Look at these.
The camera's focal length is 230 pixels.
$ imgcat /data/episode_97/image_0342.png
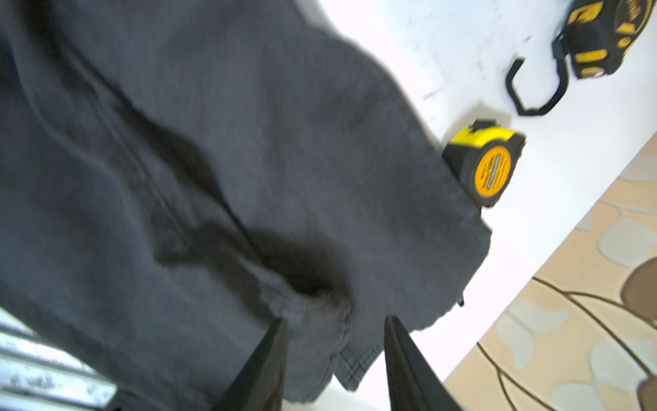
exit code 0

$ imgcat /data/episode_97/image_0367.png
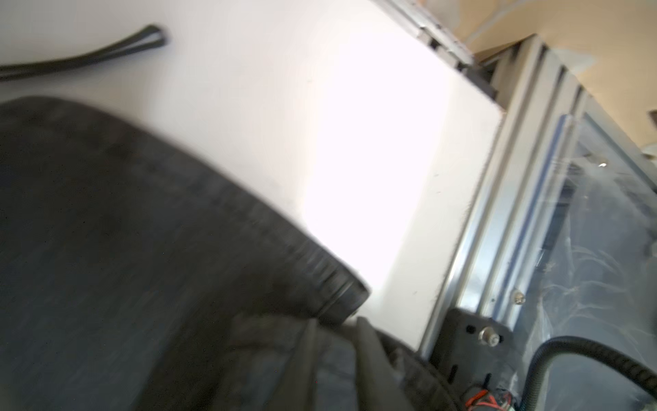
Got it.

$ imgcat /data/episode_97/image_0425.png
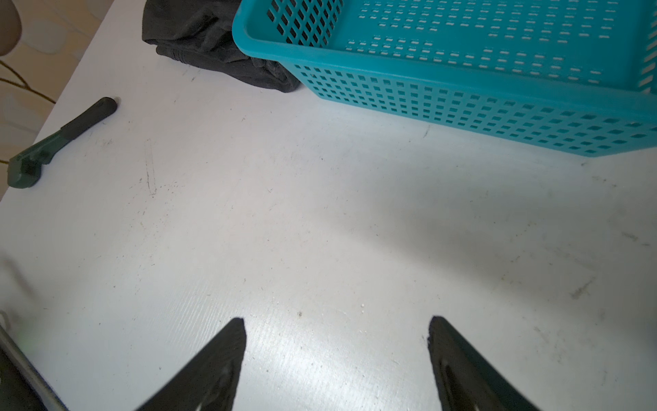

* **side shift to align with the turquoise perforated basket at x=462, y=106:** Right: 10.1 cm.
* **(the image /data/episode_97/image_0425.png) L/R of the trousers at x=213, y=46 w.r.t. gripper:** Left.
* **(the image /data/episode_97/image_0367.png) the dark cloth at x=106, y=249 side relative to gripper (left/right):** Left.
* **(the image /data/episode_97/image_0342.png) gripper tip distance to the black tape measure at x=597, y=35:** 31.3 cm.
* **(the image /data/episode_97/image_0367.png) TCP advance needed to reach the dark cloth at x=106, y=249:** 2.5 cm.
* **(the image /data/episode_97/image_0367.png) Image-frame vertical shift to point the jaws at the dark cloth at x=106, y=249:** Up.
